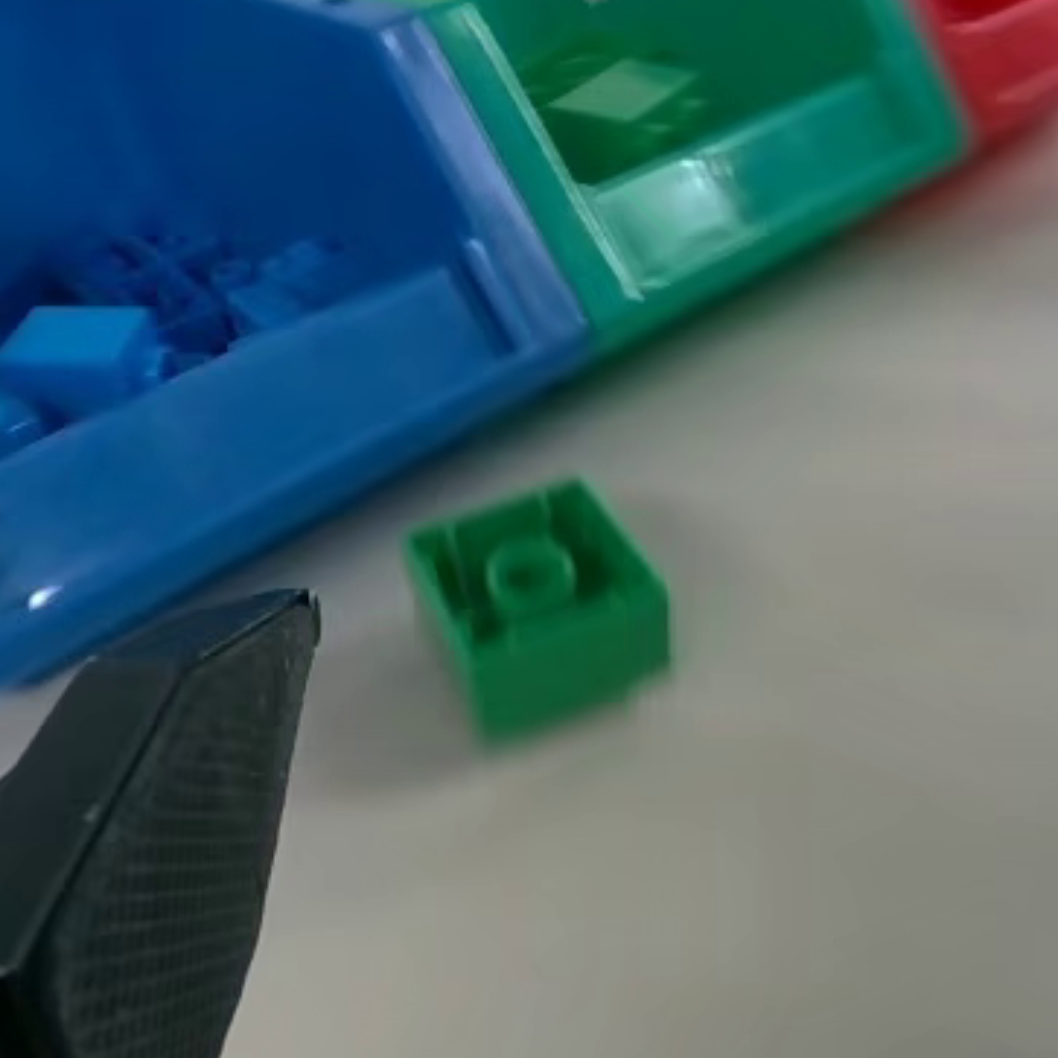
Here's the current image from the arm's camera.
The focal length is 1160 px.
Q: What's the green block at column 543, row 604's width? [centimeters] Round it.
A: 3
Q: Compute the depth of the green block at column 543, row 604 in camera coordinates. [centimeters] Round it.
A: 17
